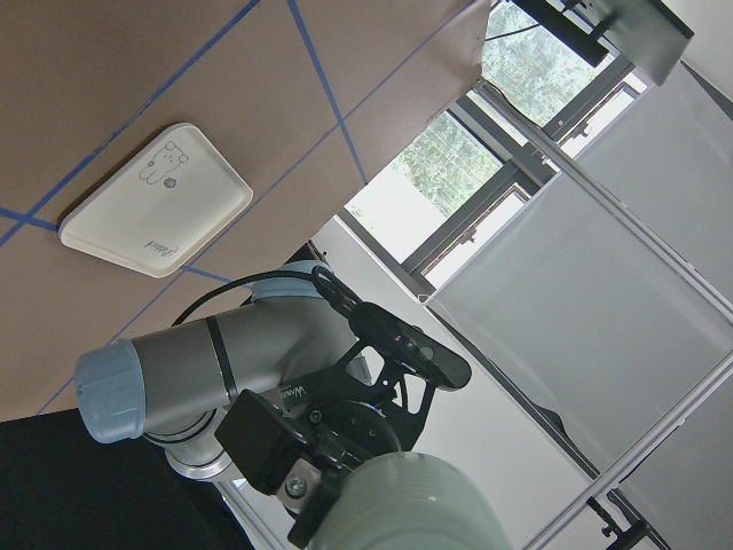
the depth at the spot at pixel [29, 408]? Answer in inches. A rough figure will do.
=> Roughly 39in.
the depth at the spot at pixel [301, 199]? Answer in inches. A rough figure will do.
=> Roughly 45in.
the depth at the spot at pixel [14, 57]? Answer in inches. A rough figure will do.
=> Roughly 18in.
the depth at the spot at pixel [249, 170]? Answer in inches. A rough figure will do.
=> Roughly 35in.
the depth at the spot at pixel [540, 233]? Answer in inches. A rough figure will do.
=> Roughly 103in.
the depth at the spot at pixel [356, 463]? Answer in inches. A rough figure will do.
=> Roughly 11in.
